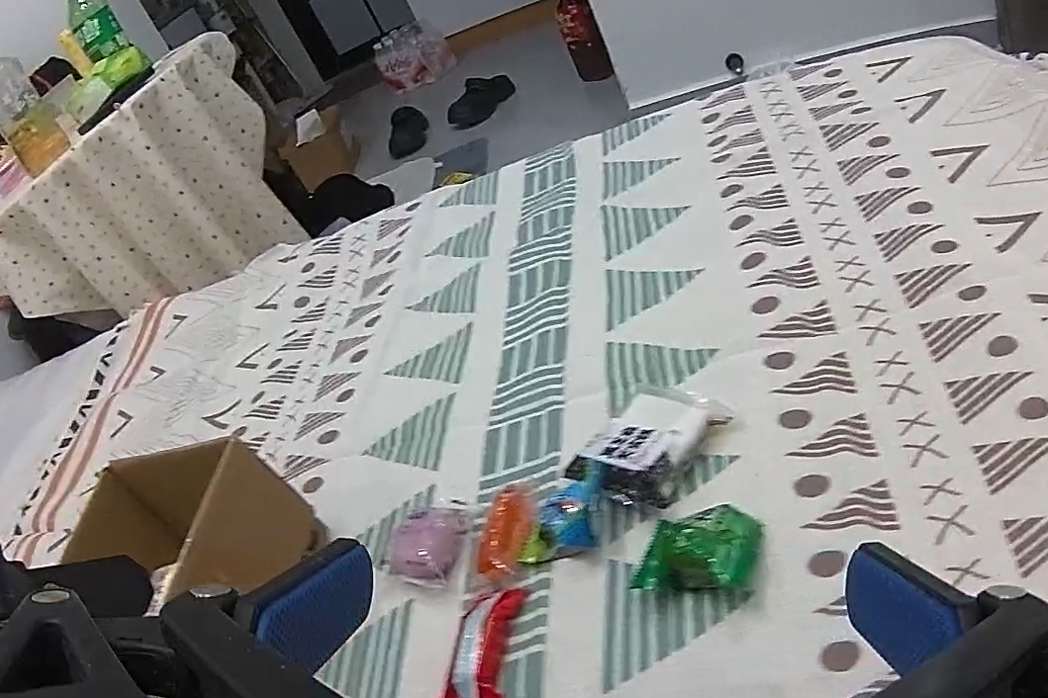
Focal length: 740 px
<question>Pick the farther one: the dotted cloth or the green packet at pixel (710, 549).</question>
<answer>the dotted cloth</answer>
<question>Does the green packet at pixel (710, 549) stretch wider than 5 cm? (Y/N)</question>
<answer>N</answer>
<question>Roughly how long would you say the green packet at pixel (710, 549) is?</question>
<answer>approx. 5.1 cm</answer>
